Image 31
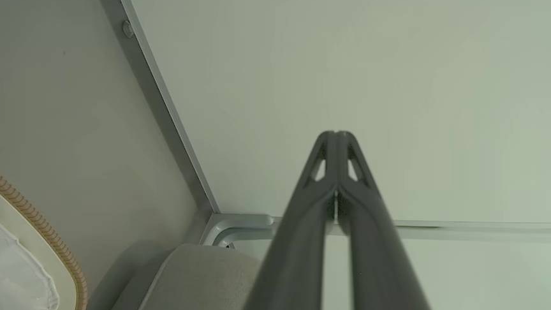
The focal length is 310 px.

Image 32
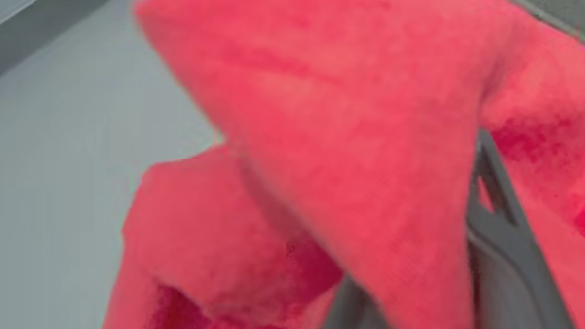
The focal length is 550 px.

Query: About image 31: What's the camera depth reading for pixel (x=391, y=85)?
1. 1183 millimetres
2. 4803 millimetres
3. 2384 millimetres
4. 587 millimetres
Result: 4
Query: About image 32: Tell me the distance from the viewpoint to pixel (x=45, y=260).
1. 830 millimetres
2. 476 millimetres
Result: 2
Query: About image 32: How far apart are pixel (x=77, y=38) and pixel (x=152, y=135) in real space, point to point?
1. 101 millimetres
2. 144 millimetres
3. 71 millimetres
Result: 2
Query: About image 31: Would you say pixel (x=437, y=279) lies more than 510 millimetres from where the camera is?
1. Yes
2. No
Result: 1
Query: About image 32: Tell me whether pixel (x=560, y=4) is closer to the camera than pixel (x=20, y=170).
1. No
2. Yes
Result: 2
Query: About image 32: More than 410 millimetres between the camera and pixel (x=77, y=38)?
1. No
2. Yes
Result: 2
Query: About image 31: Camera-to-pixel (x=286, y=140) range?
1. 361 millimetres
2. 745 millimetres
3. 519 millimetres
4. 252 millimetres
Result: 2
